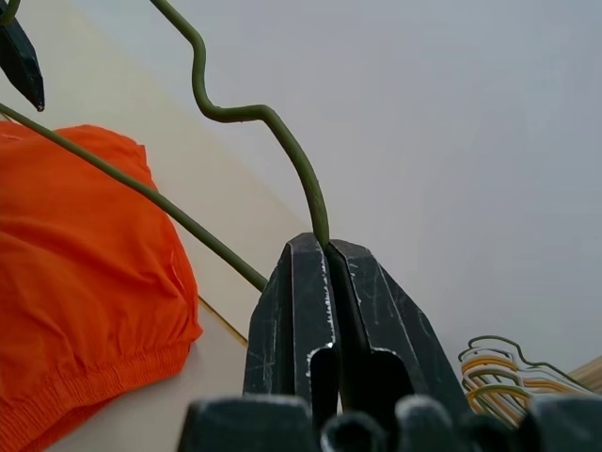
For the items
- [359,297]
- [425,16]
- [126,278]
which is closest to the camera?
[359,297]

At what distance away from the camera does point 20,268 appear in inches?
10.90

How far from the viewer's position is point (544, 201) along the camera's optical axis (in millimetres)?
541

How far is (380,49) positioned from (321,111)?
0.126 m

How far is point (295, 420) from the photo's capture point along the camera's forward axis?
49 mm

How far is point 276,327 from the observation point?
0.063 m

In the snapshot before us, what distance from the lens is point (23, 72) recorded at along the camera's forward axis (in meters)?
0.215

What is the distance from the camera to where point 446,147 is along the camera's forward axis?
56.1cm

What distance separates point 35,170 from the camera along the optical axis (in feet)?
1.110

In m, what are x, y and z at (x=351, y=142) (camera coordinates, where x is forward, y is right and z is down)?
(0.595, 0.088, -0.133)

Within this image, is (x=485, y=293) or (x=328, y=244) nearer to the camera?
(x=328, y=244)

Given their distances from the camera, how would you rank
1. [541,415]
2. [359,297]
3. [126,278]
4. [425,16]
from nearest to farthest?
[541,415] < [359,297] < [126,278] < [425,16]

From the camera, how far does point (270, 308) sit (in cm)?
6.7

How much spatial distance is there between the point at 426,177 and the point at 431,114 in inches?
3.73

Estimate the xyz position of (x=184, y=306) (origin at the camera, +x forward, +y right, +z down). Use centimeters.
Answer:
(34.4, -10.3, 7.5)

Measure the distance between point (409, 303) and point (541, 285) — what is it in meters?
0.607

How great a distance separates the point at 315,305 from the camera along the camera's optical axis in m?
0.064

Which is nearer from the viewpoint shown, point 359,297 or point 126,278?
point 359,297

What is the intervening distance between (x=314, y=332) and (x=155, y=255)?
32.6 centimetres

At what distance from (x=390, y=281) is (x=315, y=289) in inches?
0.61

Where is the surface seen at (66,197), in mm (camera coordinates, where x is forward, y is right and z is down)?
(340, -212, -26)

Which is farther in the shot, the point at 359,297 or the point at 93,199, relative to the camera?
the point at 93,199

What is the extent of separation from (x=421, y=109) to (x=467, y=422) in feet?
1.875
